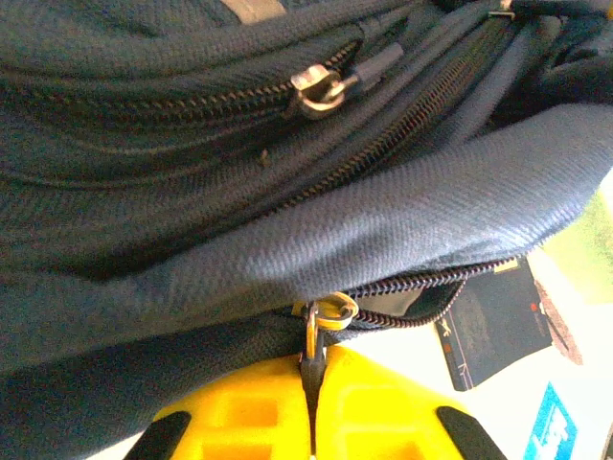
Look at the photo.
Depth of the spot at pixel [578, 399] from the viewer, in centimetres? 41.0
What's the depth to the spot at pixel [443, 420], in centimetres? 6.0
From the camera, how far is the spot at pixel [323, 368], in centimetres? 7.9
